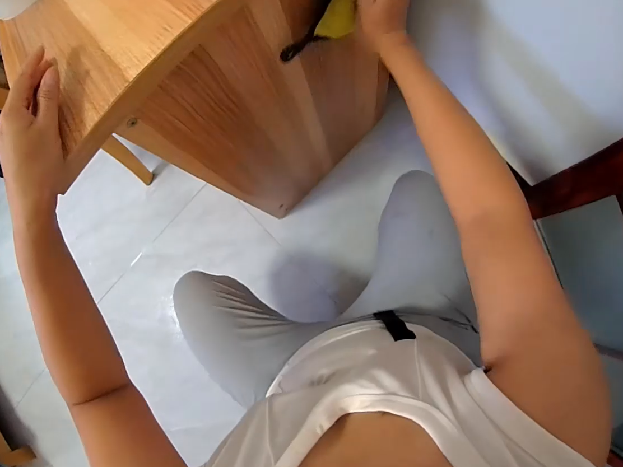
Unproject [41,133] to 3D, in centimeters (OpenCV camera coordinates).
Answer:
(-21.1, -7.0, 19.9)

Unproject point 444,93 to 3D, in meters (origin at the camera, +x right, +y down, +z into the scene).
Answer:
(0.150, -0.151, 0.340)

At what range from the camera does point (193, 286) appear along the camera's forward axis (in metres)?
0.65

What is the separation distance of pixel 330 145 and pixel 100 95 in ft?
1.97

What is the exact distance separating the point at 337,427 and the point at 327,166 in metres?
0.71

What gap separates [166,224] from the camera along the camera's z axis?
102.5cm

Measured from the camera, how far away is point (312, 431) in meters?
0.27

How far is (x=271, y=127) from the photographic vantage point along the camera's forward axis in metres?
0.51

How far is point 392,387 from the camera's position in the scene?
0.940ft

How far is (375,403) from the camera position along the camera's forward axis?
11.22 inches

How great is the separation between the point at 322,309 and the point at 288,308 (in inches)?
3.59

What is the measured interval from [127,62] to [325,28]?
23.0 cm

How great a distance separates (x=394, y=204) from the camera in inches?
25.73

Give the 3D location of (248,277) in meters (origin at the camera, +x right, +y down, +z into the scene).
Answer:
(-0.177, 0.128, 0.963)

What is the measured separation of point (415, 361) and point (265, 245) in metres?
0.70

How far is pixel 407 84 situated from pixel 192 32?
24.7cm

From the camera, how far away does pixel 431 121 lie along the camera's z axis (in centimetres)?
35.8

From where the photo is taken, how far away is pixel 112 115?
235 mm
